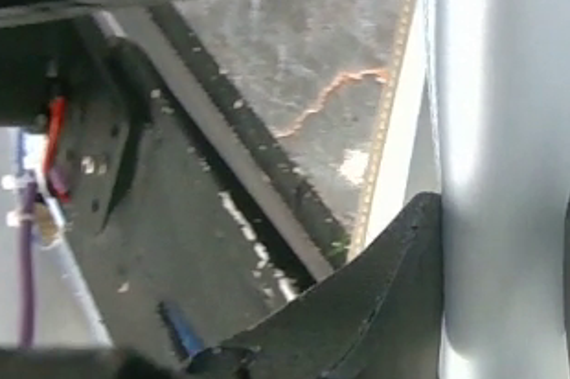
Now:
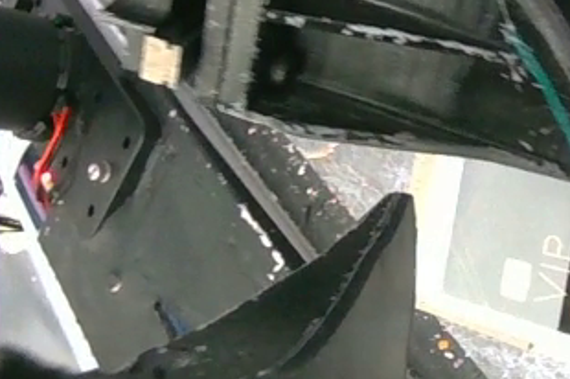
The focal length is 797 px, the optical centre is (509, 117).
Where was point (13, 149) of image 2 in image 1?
[35, 142]
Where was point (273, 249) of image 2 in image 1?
[256, 242]
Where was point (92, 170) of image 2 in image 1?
[87, 162]
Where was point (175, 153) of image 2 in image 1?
[162, 138]
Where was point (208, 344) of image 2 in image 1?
on the gripper
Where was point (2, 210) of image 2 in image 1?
[40, 204]
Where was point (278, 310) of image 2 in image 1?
on the gripper
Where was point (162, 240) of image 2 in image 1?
[159, 234]
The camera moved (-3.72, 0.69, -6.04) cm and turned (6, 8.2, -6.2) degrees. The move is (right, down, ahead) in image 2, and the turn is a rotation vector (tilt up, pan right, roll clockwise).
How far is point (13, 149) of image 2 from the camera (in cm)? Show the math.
In image 1: (35, 142)
Lens distortion: small
With the camera's turn undone = (35, 142) rotated by (-6, -8.2, 6.2) degrees = (-143, 169)
Disparity in x = -143 - 13 = -156 px
Pixels from centre = -143 - 509 = -652 px
Depth = (focal length * move right - pixels from centre * move ahead) / disparity = (797 * (-3.72) - (-652) * (-6.04)) / (-156) = (-2964.84 - 3938.08) / (-156) = -6902.92 / (-156) = 44.2 cm
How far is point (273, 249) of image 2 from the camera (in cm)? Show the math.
In image 1: (256, 242)
Lens distortion: small
With the camera's turn undone = (256, 242) rotated by (-6, -8.2, 6.2) degrees = (98, 302)
Disparity in x = 98 - 273 = -175 px
Pixels from centre = 98 - 509 = -411 px
Depth = (focal length * move right - pixels from centre * move ahead) / disparity = (797 * (-3.72) - (-411) * (-6.04)) / (-175) = (-2964.84 - 2482.44) / (-175) = -5447.28 / (-175) = 31.1 cm
